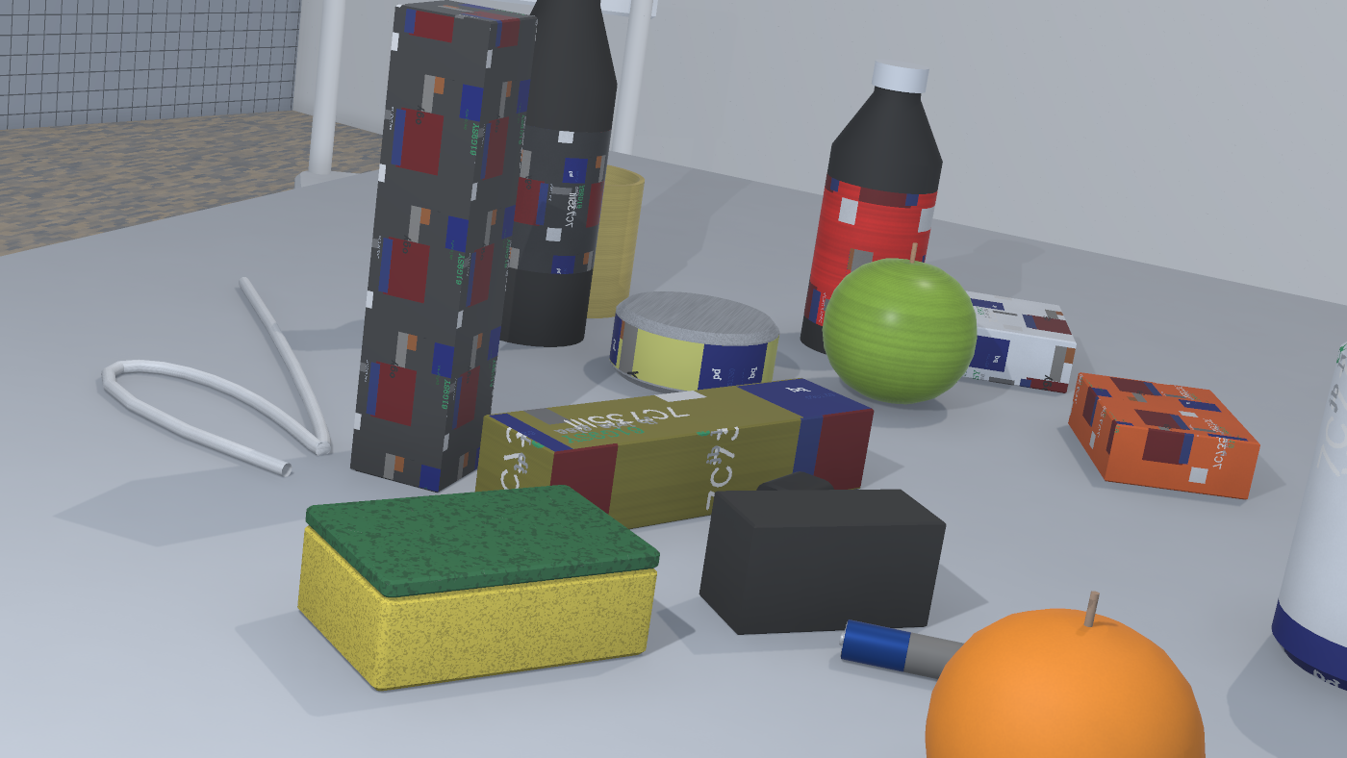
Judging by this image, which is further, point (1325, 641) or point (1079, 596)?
point (1079, 596)

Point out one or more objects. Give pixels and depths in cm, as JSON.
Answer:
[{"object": "sponge", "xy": [474, 584], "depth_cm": 62.3}, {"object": "can", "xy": [691, 342], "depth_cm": 96.0}]

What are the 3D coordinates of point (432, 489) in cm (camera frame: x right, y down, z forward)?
(-9.8, 4.5, 79.5)

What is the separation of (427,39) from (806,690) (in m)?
0.289

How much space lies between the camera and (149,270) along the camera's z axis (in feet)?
3.478

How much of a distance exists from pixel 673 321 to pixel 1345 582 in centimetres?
37.0

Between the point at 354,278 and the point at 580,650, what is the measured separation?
497mm

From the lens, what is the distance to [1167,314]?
1.315m

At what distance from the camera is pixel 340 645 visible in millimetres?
637

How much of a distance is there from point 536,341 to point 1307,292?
325.1cm

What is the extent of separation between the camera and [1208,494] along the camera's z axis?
93.9 cm

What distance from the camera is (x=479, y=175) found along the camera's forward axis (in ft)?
2.502

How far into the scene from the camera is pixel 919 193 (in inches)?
41.88

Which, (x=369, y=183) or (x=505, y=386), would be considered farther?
(x=369, y=183)

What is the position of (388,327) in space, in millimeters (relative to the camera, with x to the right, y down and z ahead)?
(-115, -21, 786)

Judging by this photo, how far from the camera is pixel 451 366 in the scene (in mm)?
780

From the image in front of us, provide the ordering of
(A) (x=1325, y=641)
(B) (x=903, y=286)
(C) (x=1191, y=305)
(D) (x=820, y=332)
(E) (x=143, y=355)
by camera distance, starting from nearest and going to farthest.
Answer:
(A) (x=1325, y=641)
(E) (x=143, y=355)
(B) (x=903, y=286)
(D) (x=820, y=332)
(C) (x=1191, y=305)

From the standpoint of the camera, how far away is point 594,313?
1.093 metres
